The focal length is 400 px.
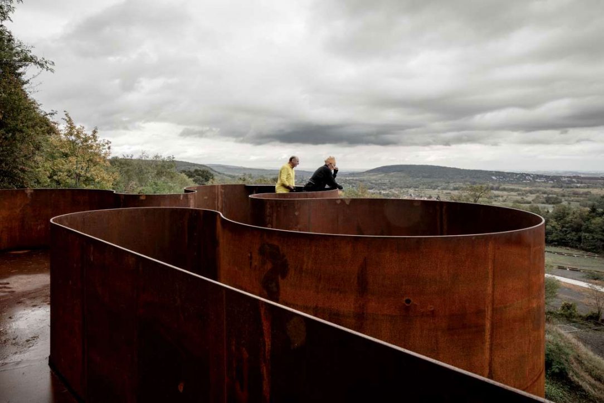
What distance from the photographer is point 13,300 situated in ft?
20.7

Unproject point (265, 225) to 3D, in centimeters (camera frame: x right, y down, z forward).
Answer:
(-68, 45, 745)

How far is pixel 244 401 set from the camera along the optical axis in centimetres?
224

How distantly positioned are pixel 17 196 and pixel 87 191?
4.77 feet

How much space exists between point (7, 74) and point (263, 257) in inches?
636

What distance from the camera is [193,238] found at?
5.91 m

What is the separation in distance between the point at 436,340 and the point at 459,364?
33 cm

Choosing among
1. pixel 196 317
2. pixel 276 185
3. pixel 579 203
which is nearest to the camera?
pixel 196 317

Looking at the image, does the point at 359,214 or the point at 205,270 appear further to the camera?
the point at 359,214

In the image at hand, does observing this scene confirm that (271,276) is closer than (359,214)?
Yes

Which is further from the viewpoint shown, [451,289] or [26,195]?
[26,195]

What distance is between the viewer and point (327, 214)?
8352 millimetres

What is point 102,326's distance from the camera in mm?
3342

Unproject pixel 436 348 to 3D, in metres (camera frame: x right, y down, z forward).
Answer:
(1.24, 1.36, 3.70)

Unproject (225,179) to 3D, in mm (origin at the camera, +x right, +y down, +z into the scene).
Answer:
(-8580, -2452, 45000)

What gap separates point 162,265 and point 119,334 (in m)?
0.87

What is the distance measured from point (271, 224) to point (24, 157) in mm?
13436

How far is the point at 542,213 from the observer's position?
56.1m

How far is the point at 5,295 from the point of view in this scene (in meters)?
6.54

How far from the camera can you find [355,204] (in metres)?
8.60

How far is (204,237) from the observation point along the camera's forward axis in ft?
18.6

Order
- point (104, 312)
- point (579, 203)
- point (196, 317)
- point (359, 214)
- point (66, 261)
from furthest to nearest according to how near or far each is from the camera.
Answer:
point (579, 203) > point (359, 214) > point (66, 261) > point (104, 312) > point (196, 317)

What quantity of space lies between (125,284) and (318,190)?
24.5 ft
